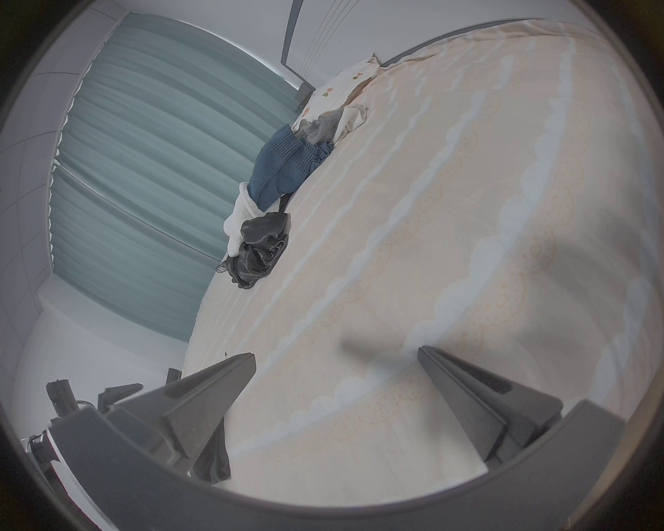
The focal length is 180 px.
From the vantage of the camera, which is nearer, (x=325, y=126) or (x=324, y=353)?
(x=324, y=353)

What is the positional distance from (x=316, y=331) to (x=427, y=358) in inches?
3.77

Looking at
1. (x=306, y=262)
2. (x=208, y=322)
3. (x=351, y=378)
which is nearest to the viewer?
(x=351, y=378)

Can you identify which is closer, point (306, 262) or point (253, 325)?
point (306, 262)

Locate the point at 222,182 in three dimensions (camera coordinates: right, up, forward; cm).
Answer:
(-93.1, 71.1, 130.3)

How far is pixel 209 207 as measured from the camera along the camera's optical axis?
137.1cm

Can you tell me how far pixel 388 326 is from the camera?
3.98 inches

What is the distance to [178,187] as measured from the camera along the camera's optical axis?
3.848 feet

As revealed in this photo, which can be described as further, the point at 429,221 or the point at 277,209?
the point at 277,209

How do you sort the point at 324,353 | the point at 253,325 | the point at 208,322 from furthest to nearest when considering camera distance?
the point at 208,322 > the point at 253,325 > the point at 324,353

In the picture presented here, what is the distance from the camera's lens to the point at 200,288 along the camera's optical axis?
1.756 m

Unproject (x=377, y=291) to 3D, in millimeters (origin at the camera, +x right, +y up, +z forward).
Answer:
(31, -17, 119)

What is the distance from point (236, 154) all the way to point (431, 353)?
170.7cm

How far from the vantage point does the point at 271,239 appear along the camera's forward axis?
0.966 feet

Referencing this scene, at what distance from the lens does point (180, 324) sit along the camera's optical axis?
1899 millimetres

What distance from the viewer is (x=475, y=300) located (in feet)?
0.231

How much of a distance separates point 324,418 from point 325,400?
1.3 centimetres

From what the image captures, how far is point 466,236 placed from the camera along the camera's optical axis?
0.085m

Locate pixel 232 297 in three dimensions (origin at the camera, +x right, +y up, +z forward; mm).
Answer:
(-265, -85, 439)

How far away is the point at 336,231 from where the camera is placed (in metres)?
0.193

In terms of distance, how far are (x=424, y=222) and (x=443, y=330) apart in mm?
71

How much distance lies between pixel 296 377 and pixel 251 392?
0.100 m

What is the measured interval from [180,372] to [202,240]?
6.058 feet
